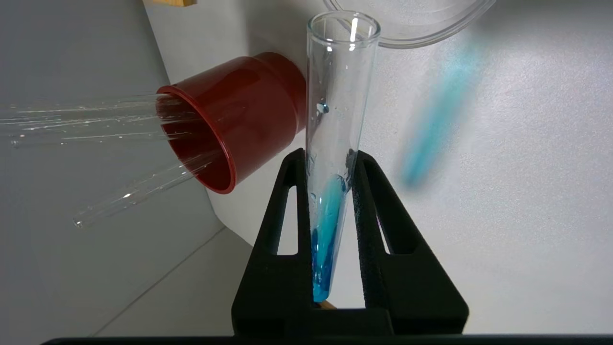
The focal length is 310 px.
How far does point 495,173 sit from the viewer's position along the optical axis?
0.588 ft

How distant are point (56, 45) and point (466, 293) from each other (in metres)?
0.432

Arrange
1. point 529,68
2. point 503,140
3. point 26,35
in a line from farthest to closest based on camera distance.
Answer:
point 26,35
point 503,140
point 529,68

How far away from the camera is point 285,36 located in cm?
22.8

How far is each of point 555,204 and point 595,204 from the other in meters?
0.016

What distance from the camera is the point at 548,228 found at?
176 mm

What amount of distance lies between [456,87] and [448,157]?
0.046 metres

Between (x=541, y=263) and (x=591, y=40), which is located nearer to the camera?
(x=591, y=40)

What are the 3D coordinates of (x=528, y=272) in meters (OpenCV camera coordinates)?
(0.147, 0.067, 0.200)

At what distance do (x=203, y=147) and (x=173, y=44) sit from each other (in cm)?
16.3

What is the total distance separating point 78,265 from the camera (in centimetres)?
39.5

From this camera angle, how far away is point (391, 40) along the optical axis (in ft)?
0.582

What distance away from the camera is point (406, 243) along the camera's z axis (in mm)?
86

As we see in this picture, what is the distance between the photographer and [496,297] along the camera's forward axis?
0.229m

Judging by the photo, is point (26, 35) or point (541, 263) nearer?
point (541, 263)

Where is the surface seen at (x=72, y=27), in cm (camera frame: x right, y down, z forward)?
(-22.5, -13.9, 29.8)

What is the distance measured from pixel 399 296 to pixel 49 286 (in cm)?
46.8

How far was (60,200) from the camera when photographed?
349mm

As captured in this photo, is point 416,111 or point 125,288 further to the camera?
point 125,288

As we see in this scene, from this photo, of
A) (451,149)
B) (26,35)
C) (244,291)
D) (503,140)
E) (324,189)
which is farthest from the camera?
(26,35)

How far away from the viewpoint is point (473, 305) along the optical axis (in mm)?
251

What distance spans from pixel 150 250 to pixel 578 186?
50.8 centimetres

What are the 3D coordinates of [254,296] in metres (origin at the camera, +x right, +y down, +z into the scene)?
(-0.011, 0.029, 0.071)
